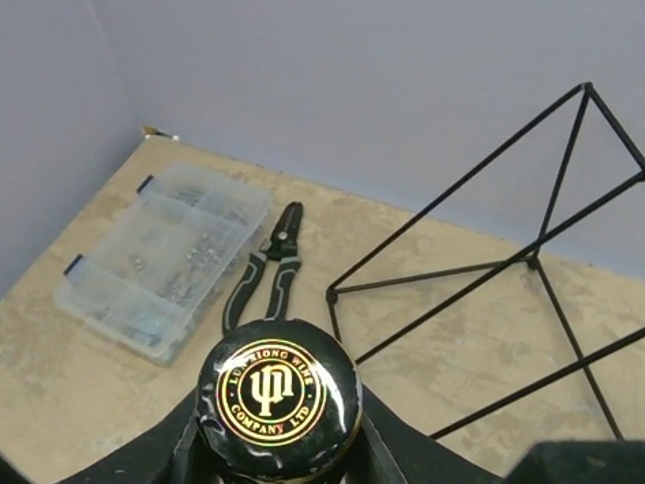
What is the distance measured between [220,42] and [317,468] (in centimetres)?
56.4

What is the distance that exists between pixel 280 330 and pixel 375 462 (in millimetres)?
28

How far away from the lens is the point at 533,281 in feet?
1.84

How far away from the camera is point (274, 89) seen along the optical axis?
1.988 ft

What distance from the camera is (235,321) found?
1.831ft

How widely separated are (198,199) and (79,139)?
0.19m

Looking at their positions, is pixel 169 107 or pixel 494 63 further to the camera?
pixel 169 107

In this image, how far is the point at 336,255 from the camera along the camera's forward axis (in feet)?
1.97

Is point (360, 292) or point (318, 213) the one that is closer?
point (360, 292)

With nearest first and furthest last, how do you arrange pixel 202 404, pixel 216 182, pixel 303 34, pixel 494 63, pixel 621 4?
pixel 202 404, pixel 621 4, pixel 494 63, pixel 303 34, pixel 216 182

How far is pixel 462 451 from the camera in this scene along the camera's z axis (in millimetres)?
471

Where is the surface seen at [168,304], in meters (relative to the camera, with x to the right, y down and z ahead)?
(-0.142, 0.058, 0.537)

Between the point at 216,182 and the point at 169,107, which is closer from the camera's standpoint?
the point at 216,182

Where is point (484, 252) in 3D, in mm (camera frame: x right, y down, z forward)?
(156, 11, 583)

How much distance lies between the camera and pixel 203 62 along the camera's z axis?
24.68 inches

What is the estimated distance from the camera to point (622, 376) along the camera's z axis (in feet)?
1.63

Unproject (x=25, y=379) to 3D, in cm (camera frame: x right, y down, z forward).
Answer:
(-28.3, 13.1, 54.6)

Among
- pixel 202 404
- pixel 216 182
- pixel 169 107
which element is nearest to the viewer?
pixel 202 404

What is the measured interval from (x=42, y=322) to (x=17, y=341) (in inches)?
1.18

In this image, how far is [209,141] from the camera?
2.362 ft

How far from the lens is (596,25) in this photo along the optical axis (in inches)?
16.47

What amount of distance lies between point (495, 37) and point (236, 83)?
28.0 centimetres

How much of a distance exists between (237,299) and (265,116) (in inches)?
8.13
